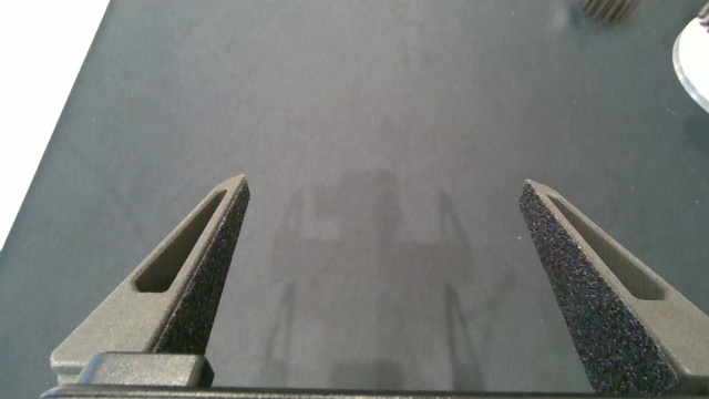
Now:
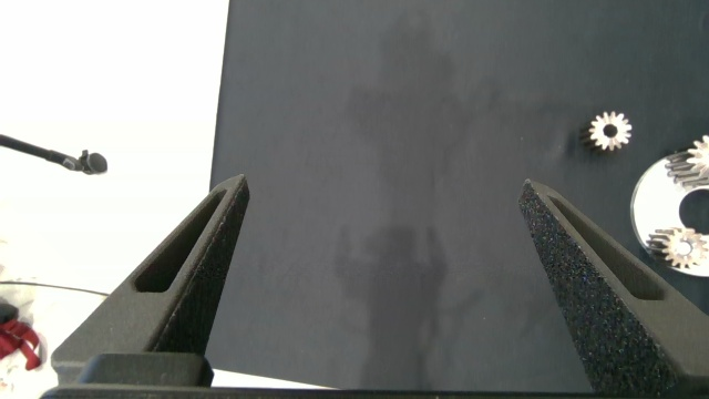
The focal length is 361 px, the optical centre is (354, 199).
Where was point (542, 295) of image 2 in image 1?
[598, 195]
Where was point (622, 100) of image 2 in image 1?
out of view
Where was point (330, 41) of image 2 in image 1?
out of view
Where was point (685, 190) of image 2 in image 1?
out of view
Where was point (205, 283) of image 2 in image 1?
on the gripper
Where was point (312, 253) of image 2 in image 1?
[223, 164]
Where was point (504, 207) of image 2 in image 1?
[510, 86]
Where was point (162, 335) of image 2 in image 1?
on the gripper
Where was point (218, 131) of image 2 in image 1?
[99, 23]
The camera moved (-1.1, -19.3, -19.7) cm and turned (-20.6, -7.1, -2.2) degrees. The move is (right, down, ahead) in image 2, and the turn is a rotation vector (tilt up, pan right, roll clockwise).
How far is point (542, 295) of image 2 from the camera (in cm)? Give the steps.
In image 1: (598, 195)
Lens distortion: small
With the camera's turn undone = (598, 195) rotated by (20.6, 7.1, 2.2) degrees = (694, 63)
Disparity in y = 63 - 295 = -232 px
Pixels from centre = 63 - 199 = -136 px
Depth = (focal length · move down - pixels from centre · move ahead) / disparity = (361 · (-19.3) - (-136) · (-19.7)) / (-232) = (-6967.3 - 2679.2) / (-232) = -9646.5 / (-232) = 41.6 cm
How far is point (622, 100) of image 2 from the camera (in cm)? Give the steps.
In image 1: out of view, so can't triangulate
Estimated depth ≈ 41.1 cm
